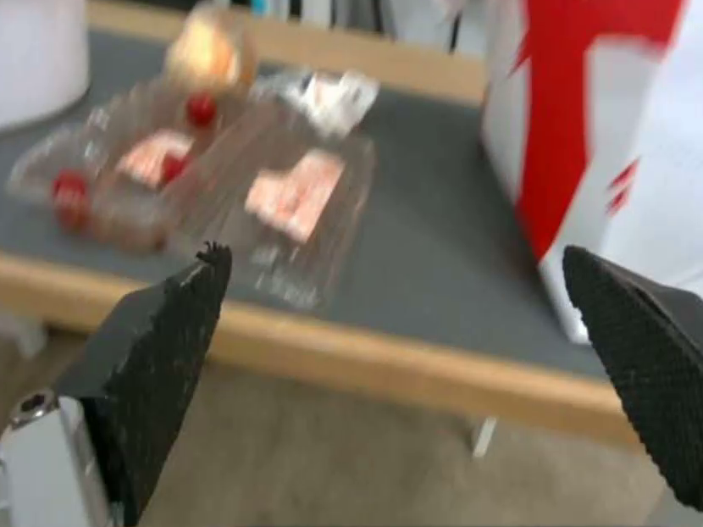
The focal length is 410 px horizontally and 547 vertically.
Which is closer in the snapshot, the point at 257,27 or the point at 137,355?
the point at 137,355

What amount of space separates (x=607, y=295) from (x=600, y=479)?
131.5 centimetres

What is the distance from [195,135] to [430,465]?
953 millimetres

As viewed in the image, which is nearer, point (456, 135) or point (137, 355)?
point (137, 355)

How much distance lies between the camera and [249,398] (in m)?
1.17

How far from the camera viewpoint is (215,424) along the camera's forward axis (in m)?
1.11

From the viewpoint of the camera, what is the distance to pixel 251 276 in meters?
0.27

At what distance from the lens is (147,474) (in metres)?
0.08

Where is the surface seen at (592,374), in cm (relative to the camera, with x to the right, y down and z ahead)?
(14.5, 5.0, 24.0)

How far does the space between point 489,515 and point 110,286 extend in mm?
1047

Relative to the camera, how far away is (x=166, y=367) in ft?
0.30

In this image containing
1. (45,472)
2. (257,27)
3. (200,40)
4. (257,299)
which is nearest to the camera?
(45,472)

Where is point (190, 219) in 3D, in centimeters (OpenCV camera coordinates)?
(-10.9, -2.3, 28.4)

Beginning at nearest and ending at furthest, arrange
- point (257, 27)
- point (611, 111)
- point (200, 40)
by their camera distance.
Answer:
point (611, 111)
point (200, 40)
point (257, 27)

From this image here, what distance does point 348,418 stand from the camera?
1.17m

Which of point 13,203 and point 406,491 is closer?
point 13,203

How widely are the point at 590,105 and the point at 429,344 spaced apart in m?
0.13

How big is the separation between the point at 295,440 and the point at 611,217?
39.88 inches

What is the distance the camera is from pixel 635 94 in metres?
0.19

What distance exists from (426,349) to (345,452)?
93.5 centimetres

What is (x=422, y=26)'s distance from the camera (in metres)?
2.89

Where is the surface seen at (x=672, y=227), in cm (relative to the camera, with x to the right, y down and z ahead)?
(17.3, -1.4, 21.2)

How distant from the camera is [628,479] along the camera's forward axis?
115.7cm
